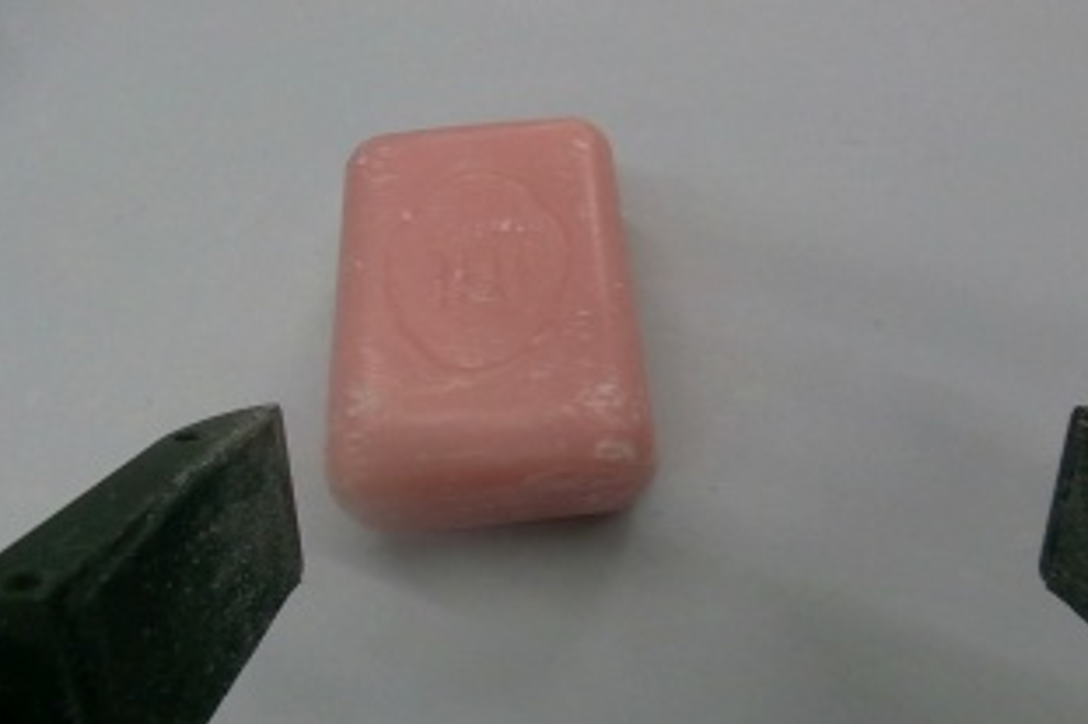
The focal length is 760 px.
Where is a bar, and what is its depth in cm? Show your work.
Position in the image: (484, 323)
Opposite edges: (334, 337), (634, 314)
Apparent span = √((634 − 334)² + (337 − 314)²) = 301 px
Real span ≈ 5.0 cm
Distance = focal length × real span ÷ apparent span = 760 × 5.0 ÷ 301 = 12.6 cm
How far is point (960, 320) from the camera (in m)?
0.153
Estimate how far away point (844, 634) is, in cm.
12.6
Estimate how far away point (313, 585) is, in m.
0.134
